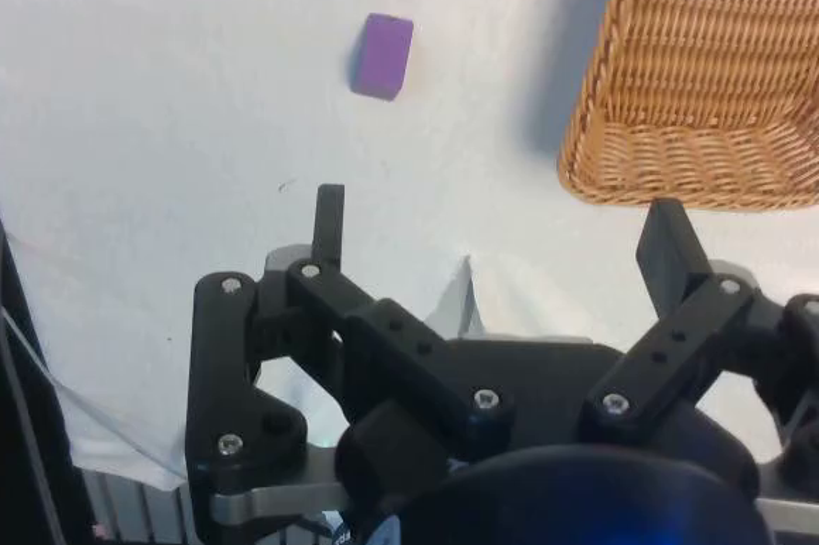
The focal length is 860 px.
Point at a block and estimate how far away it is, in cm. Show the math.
Location: (381, 54)
Opposite edges: (360, 51), (406, 61)
Apparent span = sqrt((406 - 360)^2 + (61 - 51)^2) = 47 px
Real span: about 2.9 cm
Distance from the camera = focal length * real span / apparent span = 860 * 2.9 / 47 = 53.1 cm
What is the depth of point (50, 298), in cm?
74.5
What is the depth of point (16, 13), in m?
0.55
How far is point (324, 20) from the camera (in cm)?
54.6
